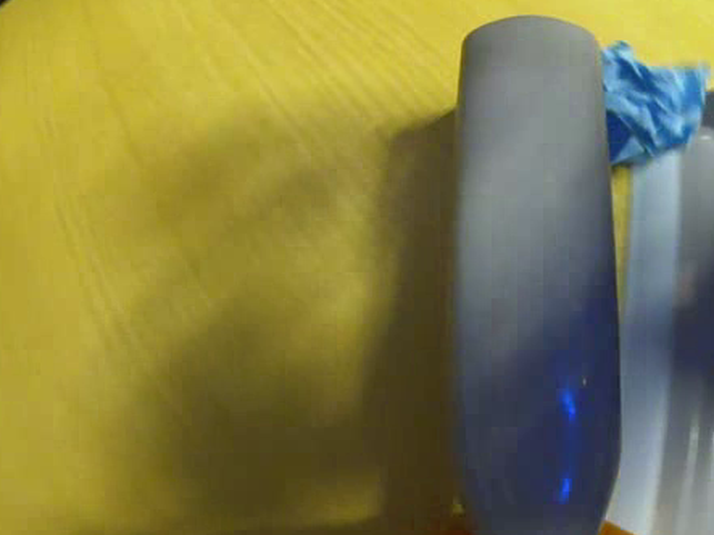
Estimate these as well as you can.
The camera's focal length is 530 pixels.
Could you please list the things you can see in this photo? I can see a long, smooth rounded object, a crumpled scrap, part of a pale shiny item at the right edge, and the surface they are on.
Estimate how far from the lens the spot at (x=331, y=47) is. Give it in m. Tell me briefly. 0.186 meters, roughly.
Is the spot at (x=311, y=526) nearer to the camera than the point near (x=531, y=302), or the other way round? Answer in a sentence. The nearer one is the point near (x=531, y=302).
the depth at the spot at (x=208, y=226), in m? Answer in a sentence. The depth is 0.178 meters.
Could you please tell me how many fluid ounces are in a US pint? There are 16 US fluid ounces in one US pint.
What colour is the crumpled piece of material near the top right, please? It is bright blue.
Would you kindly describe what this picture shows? It shows a close view of a smooth, elongated object casting a soft shadow across a tabletop, with a crumpled scrap and another shiny item partly visible beside it.
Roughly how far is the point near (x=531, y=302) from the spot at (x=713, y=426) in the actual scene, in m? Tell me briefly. Looks like 0.104 meters.
